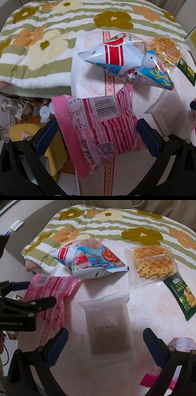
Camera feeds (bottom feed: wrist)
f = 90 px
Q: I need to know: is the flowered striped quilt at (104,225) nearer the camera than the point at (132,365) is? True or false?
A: false
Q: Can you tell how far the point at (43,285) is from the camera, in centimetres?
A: approximately 16.3 cm
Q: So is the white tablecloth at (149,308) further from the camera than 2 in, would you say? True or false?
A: true
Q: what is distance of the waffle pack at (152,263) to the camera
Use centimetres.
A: approximately 14.2 cm
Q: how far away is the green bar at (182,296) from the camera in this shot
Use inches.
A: approximately 4.7 in
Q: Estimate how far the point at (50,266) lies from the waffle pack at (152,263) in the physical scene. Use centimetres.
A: approximately 54.9 cm
